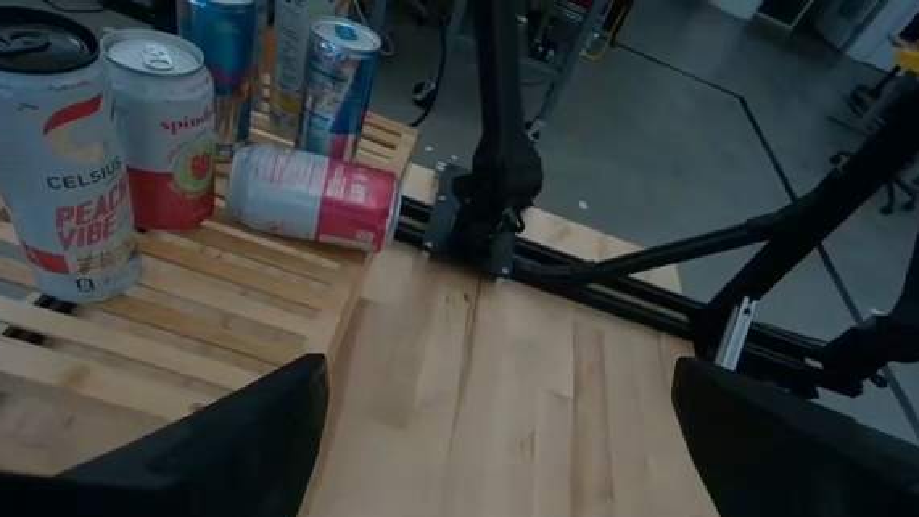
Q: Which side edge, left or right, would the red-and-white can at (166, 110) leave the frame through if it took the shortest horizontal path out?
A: left
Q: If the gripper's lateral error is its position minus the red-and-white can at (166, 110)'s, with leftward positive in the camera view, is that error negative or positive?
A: negative
